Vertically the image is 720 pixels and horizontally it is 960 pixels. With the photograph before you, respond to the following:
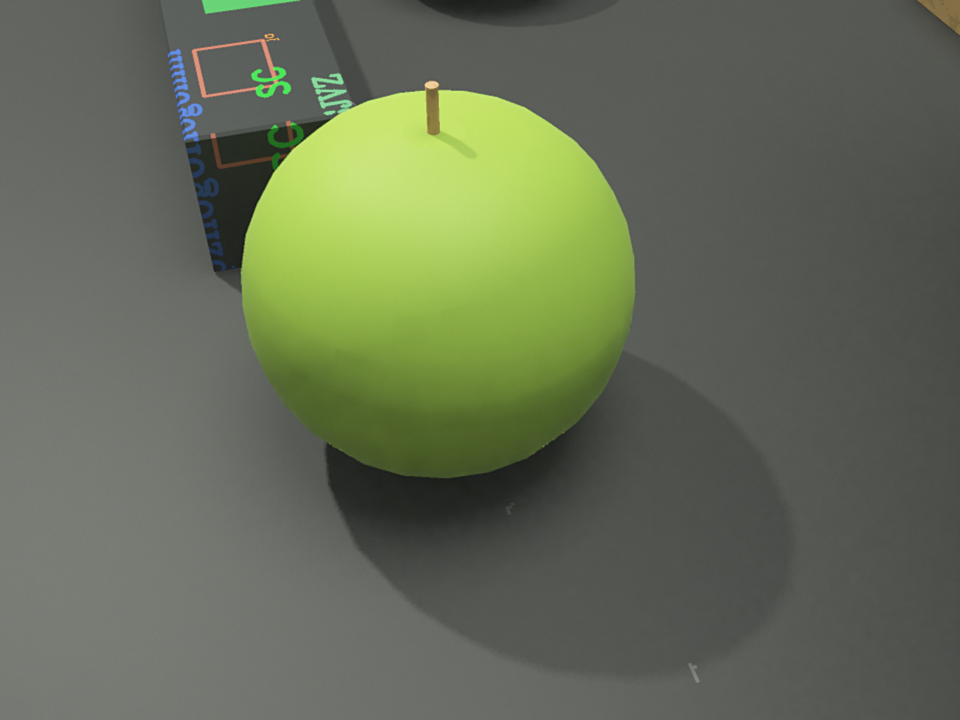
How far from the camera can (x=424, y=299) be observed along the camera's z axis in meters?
0.200

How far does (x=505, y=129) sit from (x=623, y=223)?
0.105ft

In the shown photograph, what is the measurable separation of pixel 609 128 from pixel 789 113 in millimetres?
59

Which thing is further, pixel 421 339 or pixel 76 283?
pixel 76 283

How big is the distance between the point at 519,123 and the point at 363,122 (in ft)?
0.101

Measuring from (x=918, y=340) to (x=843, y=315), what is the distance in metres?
0.019

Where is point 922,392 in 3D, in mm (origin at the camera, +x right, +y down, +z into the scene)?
(107, 8, 271)

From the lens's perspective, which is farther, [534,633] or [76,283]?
[76,283]

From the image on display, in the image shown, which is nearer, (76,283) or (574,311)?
(574,311)

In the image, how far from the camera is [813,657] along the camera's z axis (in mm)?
221

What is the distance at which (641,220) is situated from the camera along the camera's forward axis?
1.047ft

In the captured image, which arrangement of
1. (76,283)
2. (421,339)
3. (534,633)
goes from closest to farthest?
(421,339)
(534,633)
(76,283)

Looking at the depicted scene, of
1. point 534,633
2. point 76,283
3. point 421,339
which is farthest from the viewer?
point 76,283

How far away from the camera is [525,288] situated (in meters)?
0.204

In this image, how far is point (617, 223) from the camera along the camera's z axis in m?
0.225

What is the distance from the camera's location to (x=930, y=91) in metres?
0.367

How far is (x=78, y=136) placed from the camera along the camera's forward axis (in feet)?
1.150

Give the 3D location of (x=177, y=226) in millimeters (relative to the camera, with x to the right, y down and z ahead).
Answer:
(-86, -38, 318)

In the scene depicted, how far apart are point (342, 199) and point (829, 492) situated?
12.7 cm

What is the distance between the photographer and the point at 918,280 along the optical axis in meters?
0.300

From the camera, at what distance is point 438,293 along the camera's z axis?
0.200 m

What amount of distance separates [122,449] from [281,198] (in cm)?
8.0

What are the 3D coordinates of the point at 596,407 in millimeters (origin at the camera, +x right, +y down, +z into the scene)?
(28, 11, 268)
